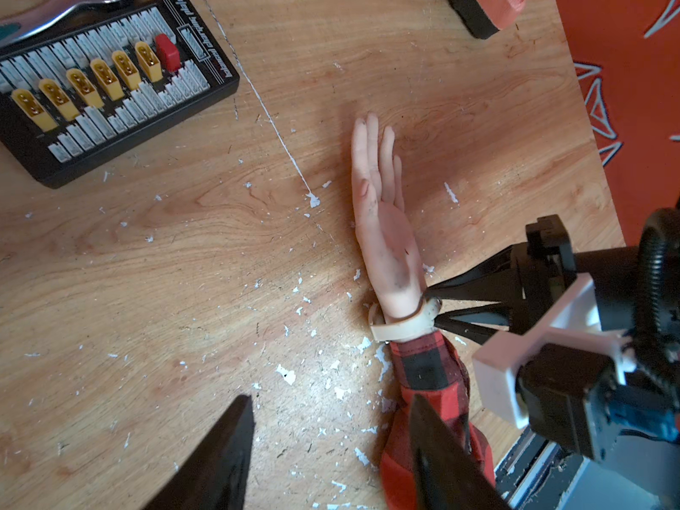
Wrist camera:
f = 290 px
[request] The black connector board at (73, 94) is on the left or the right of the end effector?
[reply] Going by the photo, left.
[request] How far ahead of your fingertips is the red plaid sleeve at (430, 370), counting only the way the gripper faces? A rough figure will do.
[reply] About 12 centimeters, forward only.
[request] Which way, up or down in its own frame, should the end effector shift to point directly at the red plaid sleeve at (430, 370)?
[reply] Shift down.
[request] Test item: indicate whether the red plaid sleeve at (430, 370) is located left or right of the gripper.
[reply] Right, that's it.
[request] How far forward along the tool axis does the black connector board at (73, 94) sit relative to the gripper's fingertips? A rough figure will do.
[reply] That'd be 13 centimeters.
